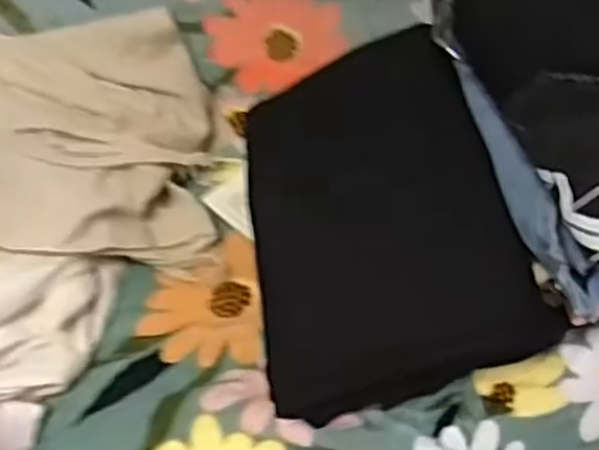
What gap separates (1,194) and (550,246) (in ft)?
1.279

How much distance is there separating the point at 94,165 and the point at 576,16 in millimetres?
390

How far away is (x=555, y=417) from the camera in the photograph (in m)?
0.491

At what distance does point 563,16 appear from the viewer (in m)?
0.407

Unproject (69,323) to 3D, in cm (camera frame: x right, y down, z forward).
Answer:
(-14.4, 6.5, 59.8)

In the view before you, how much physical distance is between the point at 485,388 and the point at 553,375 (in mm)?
47

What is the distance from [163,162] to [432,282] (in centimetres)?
28.5

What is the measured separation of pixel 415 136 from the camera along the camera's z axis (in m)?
0.468

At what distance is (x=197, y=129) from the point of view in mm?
693

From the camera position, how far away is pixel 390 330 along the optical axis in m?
0.469

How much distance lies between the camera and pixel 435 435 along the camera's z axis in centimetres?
50.3

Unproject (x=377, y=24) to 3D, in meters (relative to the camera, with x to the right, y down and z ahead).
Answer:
(0.072, -0.180, 0.697)

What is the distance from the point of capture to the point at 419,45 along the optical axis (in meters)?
0.469

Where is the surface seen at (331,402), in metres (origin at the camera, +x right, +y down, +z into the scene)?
(0.023, 0.103, 0.475)

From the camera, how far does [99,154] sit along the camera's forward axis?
2.152ft

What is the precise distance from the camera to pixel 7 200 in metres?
0.615
